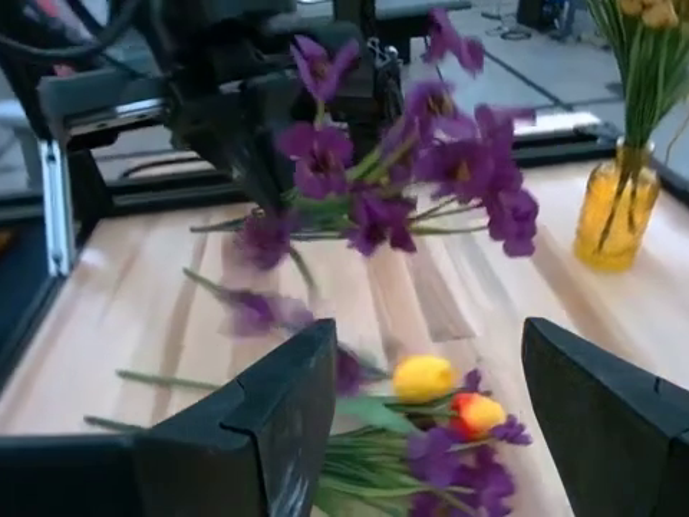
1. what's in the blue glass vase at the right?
the vase is amber yellow, and it holds flower stems
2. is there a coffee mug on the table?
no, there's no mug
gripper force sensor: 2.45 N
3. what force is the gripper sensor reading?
2.45 N
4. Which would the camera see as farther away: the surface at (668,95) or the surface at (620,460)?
The surface at (668,95).
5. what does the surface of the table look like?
it's pale wood with darker and lighter streaks of grain.
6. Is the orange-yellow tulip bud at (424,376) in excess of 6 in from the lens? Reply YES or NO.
YES.
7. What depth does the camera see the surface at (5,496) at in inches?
1.5 in.
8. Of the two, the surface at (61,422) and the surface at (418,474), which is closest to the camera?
The surface at (418,474).
